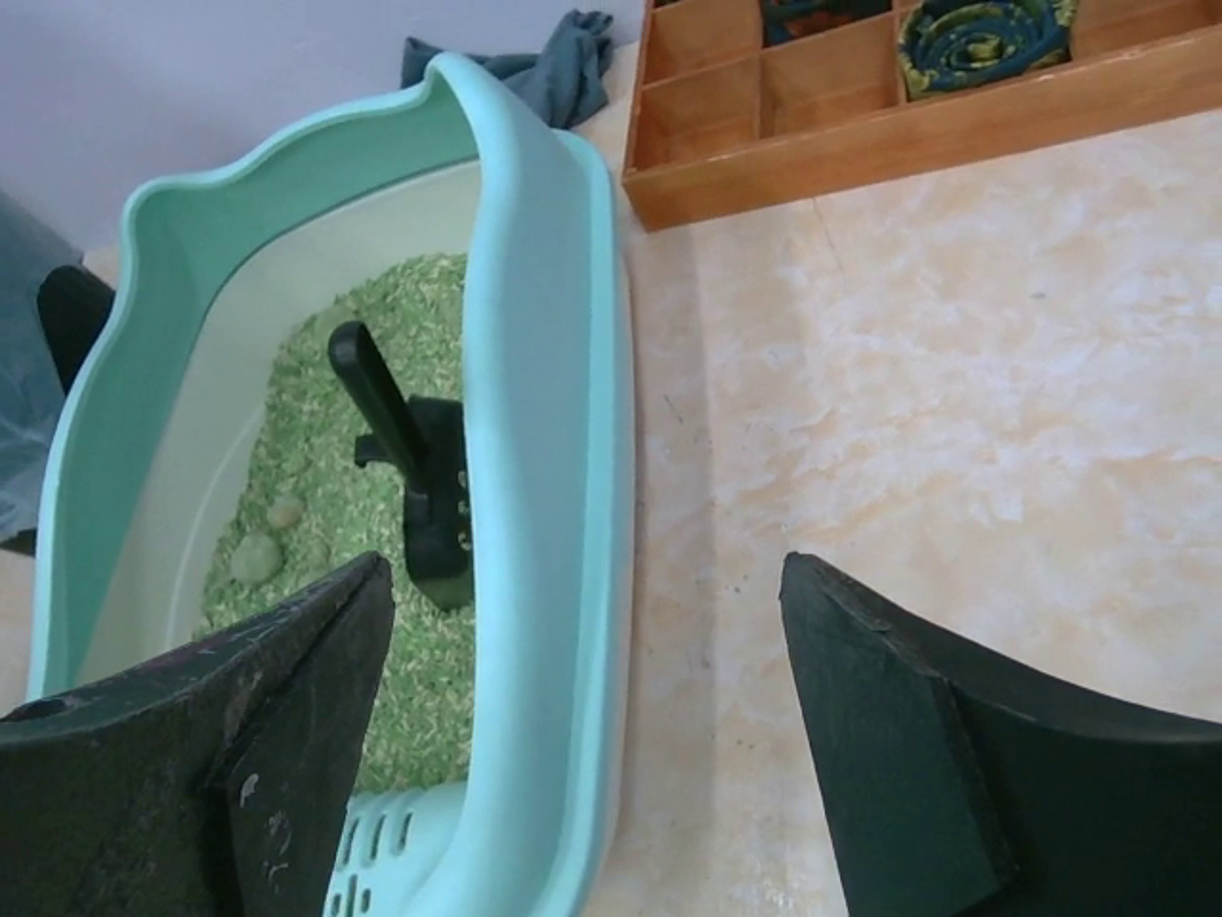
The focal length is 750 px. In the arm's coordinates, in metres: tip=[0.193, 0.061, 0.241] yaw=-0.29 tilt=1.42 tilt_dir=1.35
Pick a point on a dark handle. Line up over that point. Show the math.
Dark handle: pixel (358, 363)
Where the gripper would land: (807, 753)
Error right in the image ≈ -0.102 m
Error up in the image ≈ 0.102 m
Image right, in the arm's axes = (cos(yaw), sin(yaw)) = (cos(-0.29), sin(-0.29)) = (0.958, -0.286)
Image up, in the arm's axes = (-sin(yaw), cos(yaw)) = (0.286, 0.958)
Move = error right × image right + error up × image up = -0.102 × (0.958, -0.286) + 0.102 × (0.286, 0.958) = (-0.069, 0.127) m
Goal = tip + move = (0.193, 0.061) + (-0.069, 0.127) = (0.124, 0.188) m
Distance to move = √((-0.069)² + 0.127²) = 0.145 m
Lined up before the move (within 0.02 m)? 0.145 ≥ 0.02, so no
